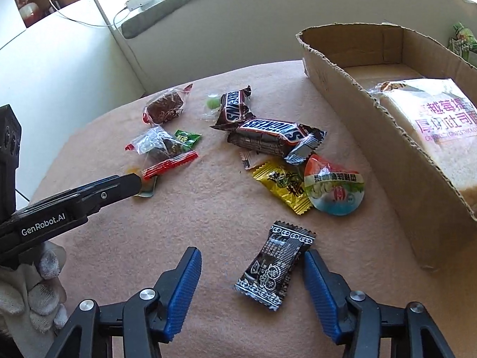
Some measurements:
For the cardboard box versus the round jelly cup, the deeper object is the round jelly cup.
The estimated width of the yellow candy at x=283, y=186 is 0.023 meters.
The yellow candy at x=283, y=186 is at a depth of 0.145 meters.
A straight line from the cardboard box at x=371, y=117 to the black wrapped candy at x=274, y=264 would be 0.100 meters long.
